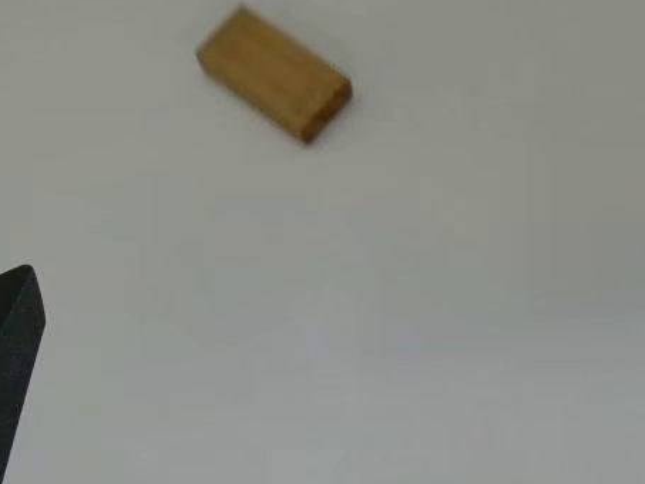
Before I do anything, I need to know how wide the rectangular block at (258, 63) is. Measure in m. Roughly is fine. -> 0.03 m
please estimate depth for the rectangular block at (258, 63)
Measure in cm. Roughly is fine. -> 36 cm
